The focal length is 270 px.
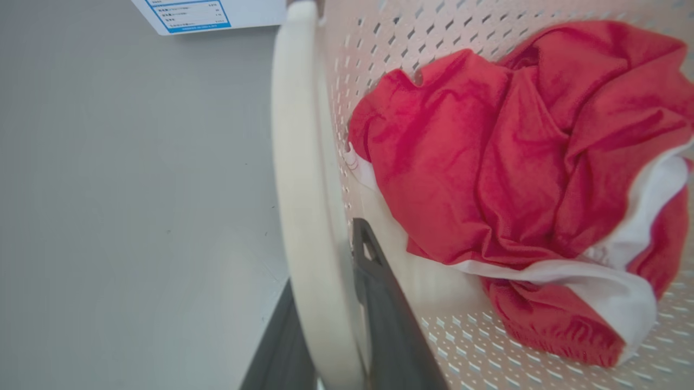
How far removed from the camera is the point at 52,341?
224 millimetres

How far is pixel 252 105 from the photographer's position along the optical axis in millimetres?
245

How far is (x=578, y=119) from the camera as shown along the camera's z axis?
16.7cm

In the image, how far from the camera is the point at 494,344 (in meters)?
0.164

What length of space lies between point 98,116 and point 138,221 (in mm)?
101

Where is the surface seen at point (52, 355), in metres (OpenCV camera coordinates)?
(-0.264, 0.134, 0.224)

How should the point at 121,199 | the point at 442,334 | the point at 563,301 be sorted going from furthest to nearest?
the point at 121,199 → the point at 442,334 → the point at 563,301

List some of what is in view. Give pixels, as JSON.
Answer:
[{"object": "blue-bordered label", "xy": [187, 13]}]

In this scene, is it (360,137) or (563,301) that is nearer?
(563,301)

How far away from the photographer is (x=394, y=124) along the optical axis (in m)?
0.193

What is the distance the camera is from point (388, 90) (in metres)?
0.187

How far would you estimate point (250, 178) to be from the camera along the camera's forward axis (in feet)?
0.804

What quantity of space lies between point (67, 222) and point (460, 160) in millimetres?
334

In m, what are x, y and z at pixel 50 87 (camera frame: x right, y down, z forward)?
(-0.270, -0.109, 0.228)

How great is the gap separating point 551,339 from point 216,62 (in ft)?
1.089

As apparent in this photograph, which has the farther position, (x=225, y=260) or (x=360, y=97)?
(x=225, y=260)

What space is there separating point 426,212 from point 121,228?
260 mm

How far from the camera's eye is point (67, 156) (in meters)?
0.229
